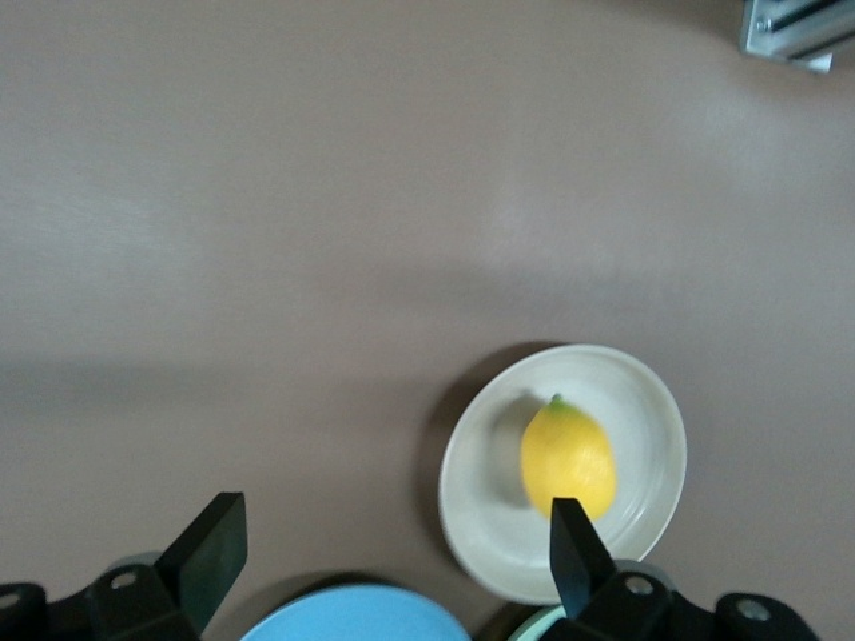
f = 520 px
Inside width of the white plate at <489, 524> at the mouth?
190 millimetres
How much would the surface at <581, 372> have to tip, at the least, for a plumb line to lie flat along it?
67°
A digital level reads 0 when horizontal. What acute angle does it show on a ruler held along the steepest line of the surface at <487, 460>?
5°
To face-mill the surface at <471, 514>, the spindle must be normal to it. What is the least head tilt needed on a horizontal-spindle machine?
65°
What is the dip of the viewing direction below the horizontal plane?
76°
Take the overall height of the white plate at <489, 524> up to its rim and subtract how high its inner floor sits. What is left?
20 millimetres
